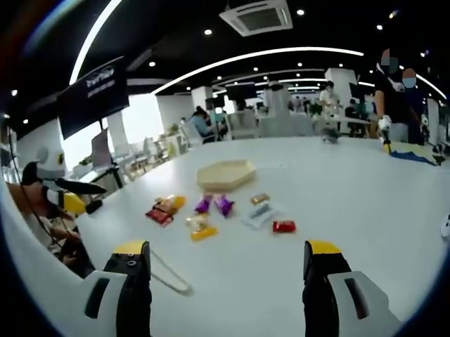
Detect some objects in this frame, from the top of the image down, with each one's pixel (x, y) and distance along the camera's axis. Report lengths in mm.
1. black monitor: [244, 91], 2619 mm
2. black monitor: [211, 104], 3842 mm
3. blue cloth: [199, 122], 2457 mm
4. white office chair: [243, 124], 2209 mm
5. white office chair: [195, 140], 2553 mm
6. beige octagonal tray: [226, 176], 517 mm
7. gold wrapped candy: [261, 197], 357 mm
8. yellow candy packet: [177, 202], 391 mm
9. purple wrapped candy: [202, 206], 350 mm
10. purple wrapped candy: [225, 206], 324 mm
11. red candy packet: [164, 219], 324 mm
12. yellow candy packet: [199, 225], 283 mm
13. red candy packet: [285, 226], 242 mm

